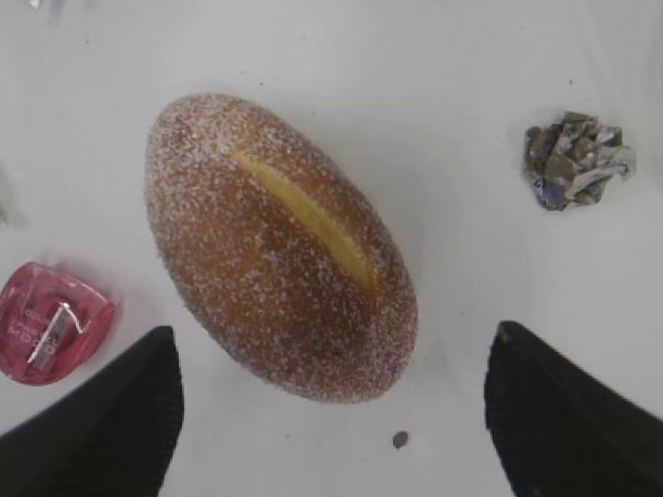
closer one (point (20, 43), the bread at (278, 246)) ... the bread at (278, 246)
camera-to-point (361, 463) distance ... 22 cm
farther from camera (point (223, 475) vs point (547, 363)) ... point (223, 475)
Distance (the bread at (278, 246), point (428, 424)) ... 11 cm
